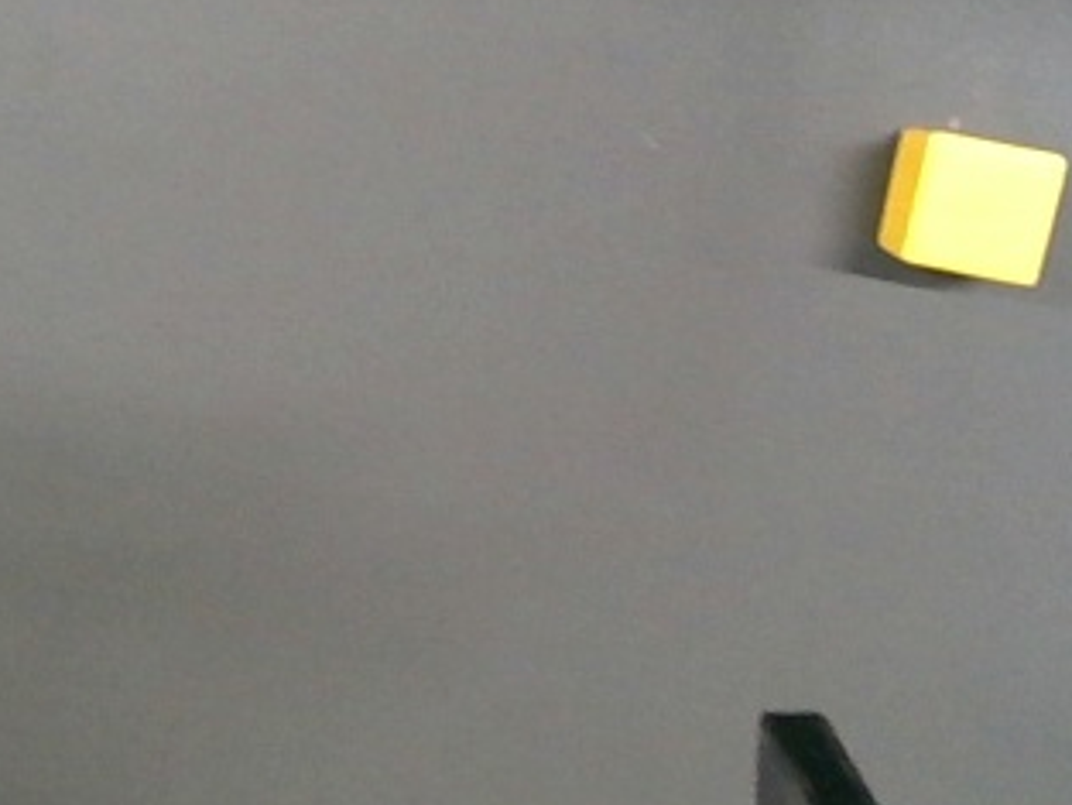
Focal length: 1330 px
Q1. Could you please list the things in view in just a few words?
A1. Yellow block, grey surface, dark gripper tip

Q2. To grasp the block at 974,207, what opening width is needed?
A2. Around 6.3 cm

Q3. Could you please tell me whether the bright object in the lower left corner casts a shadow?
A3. The bright object is actually in the upper right, and it does cast a shadow.

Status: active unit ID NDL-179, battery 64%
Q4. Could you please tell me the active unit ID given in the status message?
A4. The active unit ID is NDL-179.

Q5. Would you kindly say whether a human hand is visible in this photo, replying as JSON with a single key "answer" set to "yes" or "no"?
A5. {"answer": "no"}

